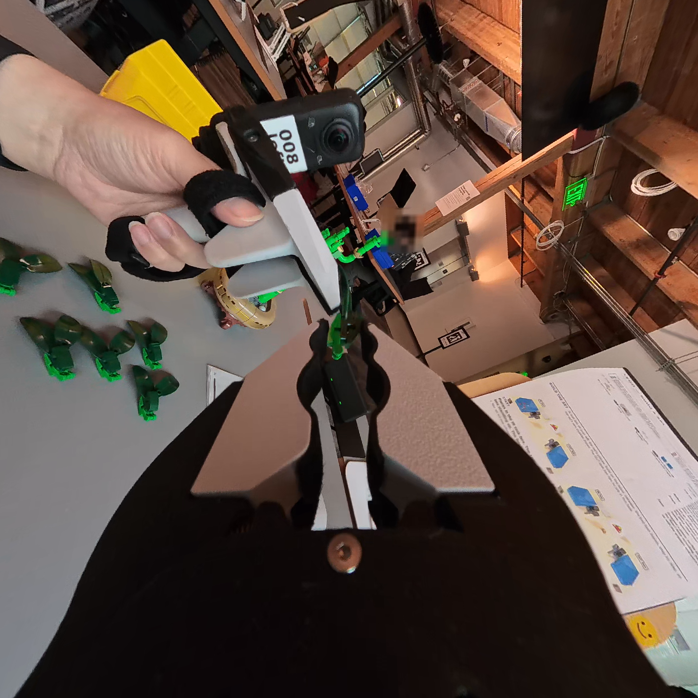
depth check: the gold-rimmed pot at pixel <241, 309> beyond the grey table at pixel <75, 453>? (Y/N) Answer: Y
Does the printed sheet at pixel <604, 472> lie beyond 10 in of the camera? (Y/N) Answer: Y
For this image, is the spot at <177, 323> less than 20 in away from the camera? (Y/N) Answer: Y
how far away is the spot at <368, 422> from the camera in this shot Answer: 27.4 in
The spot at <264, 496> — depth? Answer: 2.5 in
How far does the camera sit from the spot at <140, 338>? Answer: 10.9 in
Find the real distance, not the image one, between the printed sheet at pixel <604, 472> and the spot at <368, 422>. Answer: 16.7 in
